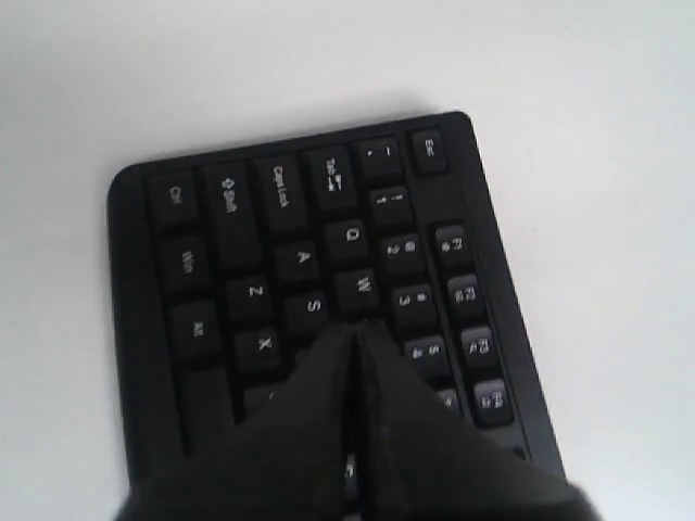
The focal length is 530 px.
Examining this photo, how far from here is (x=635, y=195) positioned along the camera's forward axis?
0.23 m

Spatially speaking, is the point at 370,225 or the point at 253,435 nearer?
the point at 253,435

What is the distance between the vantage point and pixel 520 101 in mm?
238

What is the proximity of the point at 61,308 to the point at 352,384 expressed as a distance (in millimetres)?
150

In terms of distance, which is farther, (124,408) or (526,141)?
(526,141)

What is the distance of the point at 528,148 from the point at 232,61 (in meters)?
0.13

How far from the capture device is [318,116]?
0.747ft

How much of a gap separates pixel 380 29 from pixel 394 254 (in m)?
0.11

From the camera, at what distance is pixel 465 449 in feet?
0.21

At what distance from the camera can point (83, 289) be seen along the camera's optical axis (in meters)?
0.21

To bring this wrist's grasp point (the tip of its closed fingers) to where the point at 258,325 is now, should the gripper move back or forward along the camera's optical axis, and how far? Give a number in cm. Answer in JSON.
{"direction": "forward", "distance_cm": 7.0}

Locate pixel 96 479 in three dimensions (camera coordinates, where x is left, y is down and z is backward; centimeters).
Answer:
(9.0, 8.6, -19.4)

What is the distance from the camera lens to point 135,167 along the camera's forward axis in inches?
7.93

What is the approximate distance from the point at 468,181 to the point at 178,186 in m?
0.11

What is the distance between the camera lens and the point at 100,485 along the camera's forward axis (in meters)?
0.19

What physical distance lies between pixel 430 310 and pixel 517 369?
38 mm

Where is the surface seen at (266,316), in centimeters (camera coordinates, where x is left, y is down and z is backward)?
(2.8, 2.8, -19.1)

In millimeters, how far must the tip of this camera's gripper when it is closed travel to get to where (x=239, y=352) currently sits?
78

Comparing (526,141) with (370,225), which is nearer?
(370,225)

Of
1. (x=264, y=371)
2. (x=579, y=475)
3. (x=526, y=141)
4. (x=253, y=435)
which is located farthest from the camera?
(x=526, y=141)

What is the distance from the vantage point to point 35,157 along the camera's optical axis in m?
0.21

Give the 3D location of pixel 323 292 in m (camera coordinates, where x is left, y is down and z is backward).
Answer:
(0.008, 0.019, -0.193)

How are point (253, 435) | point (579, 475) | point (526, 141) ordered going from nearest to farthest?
point (253, 435), point (579, 475), point (526, 141)

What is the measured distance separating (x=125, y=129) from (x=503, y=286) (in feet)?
0.53

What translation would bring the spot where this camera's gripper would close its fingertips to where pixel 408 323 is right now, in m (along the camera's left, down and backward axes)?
(-0.021, -0.003, -0.072)

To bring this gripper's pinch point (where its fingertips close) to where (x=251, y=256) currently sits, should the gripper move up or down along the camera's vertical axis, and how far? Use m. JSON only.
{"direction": "up", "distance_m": 0.027}

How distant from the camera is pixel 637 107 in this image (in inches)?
9.56
